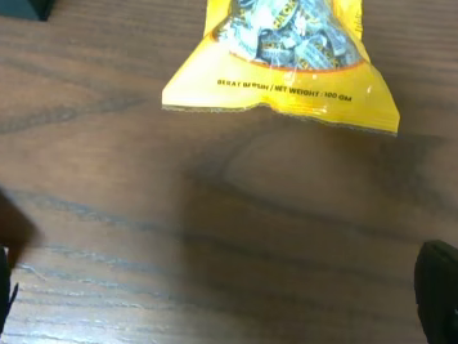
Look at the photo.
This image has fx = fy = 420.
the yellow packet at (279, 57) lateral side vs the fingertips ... right
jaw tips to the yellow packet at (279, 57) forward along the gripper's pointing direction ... 4.7 inches
